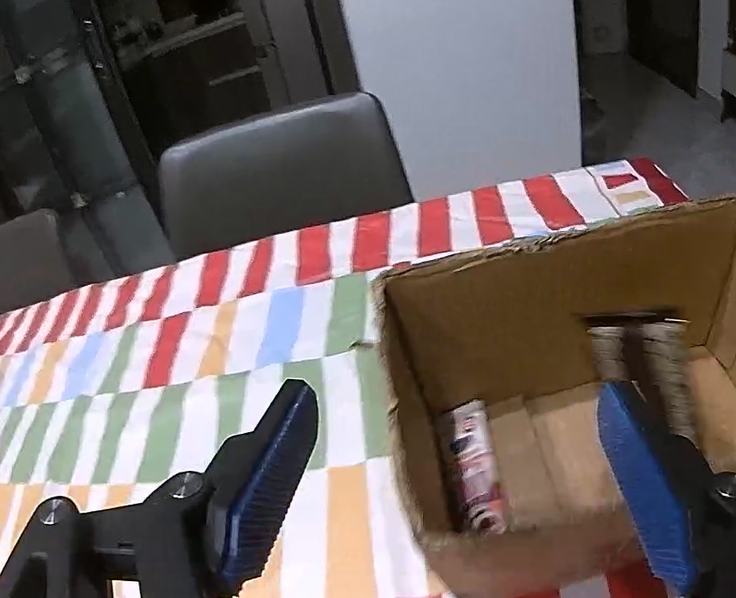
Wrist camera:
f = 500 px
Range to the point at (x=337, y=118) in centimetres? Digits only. 66.0
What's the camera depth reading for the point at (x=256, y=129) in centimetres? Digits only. 67.4
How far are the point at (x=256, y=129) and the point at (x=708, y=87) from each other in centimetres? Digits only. 245.7
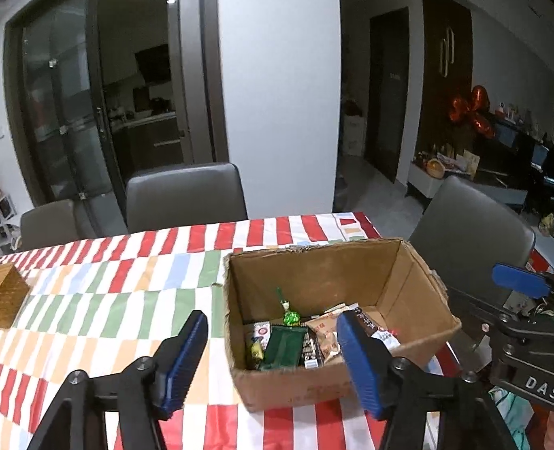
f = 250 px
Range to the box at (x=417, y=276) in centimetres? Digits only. 27.1
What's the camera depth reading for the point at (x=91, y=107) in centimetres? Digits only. 106.5
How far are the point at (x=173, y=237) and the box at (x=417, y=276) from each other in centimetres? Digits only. 52.8
